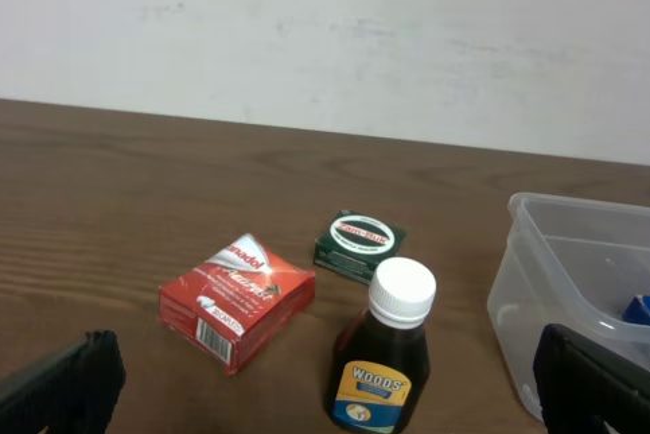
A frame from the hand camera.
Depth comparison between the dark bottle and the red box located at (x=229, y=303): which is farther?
The red box.
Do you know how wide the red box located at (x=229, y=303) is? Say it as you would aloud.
Eight centimetres.
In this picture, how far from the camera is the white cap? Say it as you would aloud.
Twenty centimetres.
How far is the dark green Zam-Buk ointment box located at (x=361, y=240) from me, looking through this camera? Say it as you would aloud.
Thirty-seven centimetres.
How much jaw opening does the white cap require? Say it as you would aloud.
Three centimetres.
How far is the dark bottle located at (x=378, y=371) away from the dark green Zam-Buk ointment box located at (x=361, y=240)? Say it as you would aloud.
Sixteen centimetres.
